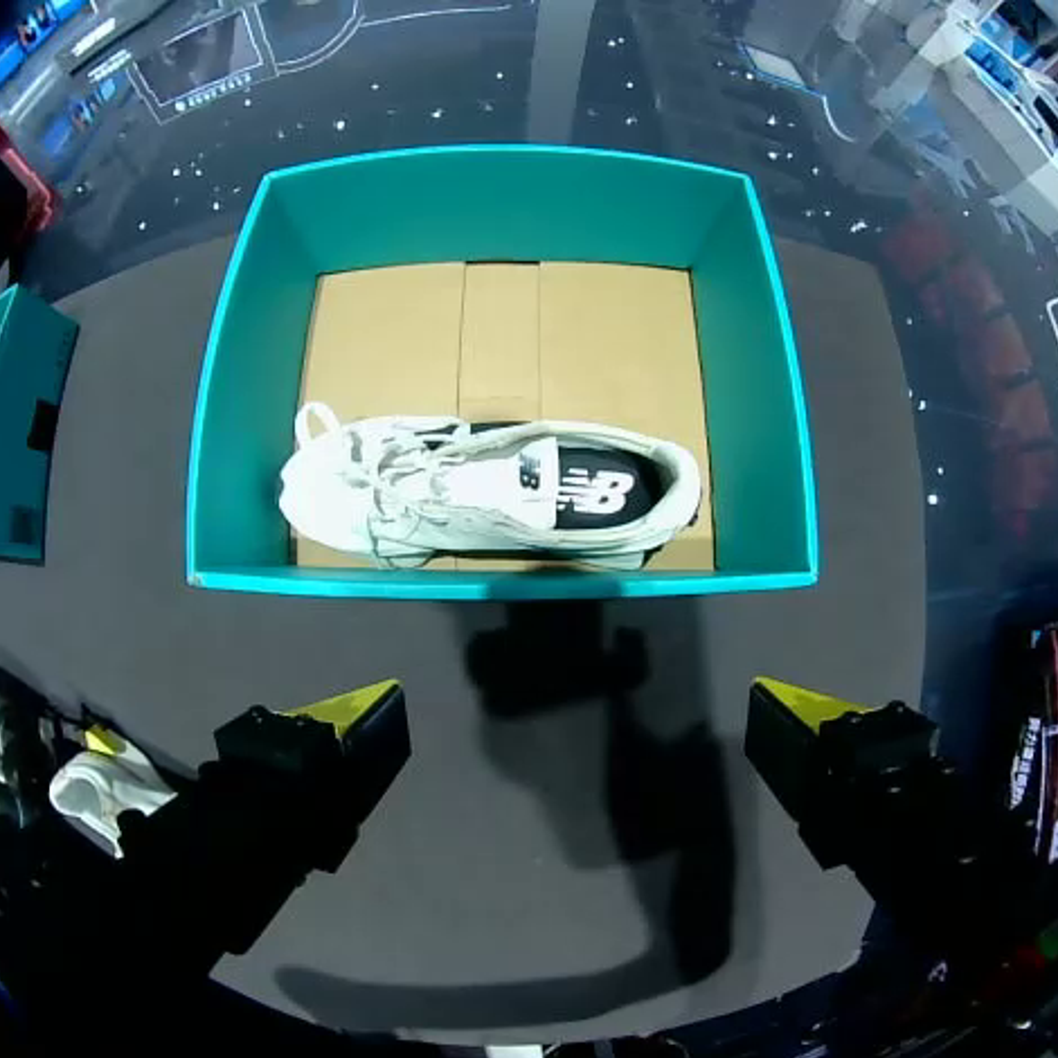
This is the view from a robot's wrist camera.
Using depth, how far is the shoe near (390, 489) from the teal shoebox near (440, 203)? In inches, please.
9.1 in
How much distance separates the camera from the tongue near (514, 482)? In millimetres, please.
270 mm
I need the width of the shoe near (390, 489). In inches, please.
2.9 in
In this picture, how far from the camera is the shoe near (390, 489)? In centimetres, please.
26.6 cm
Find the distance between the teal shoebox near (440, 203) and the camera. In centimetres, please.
30.2 cm
